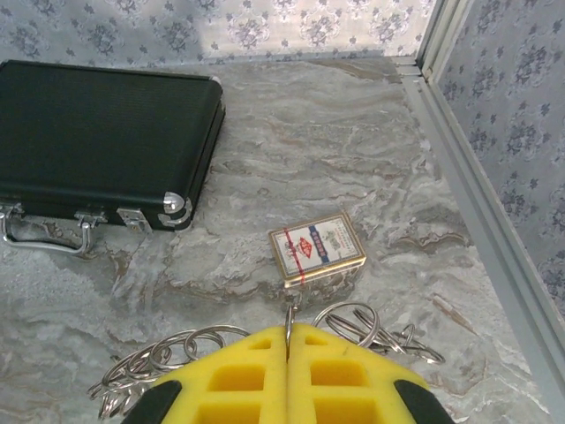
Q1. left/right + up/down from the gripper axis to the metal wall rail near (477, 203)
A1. Right: 0.241 m, down: 0.100 m.

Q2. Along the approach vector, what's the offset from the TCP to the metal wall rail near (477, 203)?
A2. Around 0.321 m.

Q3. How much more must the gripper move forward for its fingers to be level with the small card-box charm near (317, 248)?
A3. Around 0.239 m.

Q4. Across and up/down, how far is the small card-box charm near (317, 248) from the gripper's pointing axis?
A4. Right: 0.035 m, down: 0.115 m.

